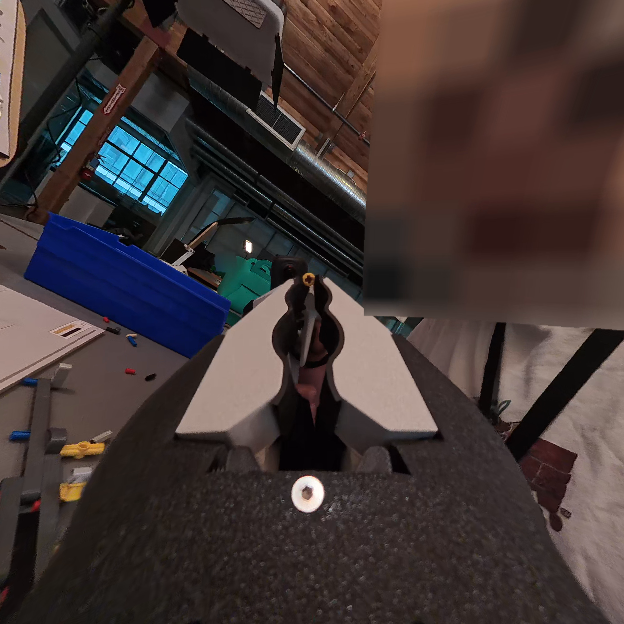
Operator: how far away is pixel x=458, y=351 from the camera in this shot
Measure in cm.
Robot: Pixel x=458, y=351 sits about 30.3 cm away.
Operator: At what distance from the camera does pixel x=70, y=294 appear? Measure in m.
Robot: Approximately 0.396 m.
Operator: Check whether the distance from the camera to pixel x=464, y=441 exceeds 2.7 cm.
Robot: yes
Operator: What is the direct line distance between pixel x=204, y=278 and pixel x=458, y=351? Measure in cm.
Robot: My estimate is 277.6 cm.
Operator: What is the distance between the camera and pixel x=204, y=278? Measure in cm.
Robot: Depth: 272.7 cm.
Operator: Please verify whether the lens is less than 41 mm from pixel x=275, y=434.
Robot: no
